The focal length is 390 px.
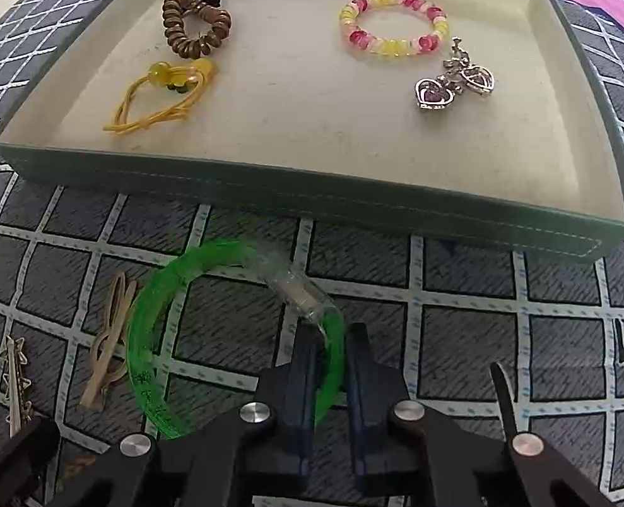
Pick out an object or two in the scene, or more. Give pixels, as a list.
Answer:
- green bangle [149,333]

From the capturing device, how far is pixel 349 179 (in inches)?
4.64

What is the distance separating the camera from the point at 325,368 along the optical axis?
119 mm

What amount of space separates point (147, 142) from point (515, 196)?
0.564ft

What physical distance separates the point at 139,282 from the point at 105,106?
0.113 metres

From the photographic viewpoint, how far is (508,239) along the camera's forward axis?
0.434 feet

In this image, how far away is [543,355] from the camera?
124mm

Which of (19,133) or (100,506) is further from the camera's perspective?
(19,133)

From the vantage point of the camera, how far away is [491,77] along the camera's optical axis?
0.564 feet

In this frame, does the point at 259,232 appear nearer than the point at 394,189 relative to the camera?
No

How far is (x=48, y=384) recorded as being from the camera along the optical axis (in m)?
0.126

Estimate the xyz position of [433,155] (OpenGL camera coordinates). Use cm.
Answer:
(5.3, 4.3, -16.0)

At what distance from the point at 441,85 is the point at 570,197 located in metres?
0.083

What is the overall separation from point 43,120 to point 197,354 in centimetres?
15.9

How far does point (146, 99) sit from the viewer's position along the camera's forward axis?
7.21 inches

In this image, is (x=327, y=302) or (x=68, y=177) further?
(x=68, y=177)

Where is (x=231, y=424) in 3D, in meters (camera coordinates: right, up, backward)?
(-0.017, -0.036, -0.076)

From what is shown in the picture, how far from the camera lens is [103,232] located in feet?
0.505
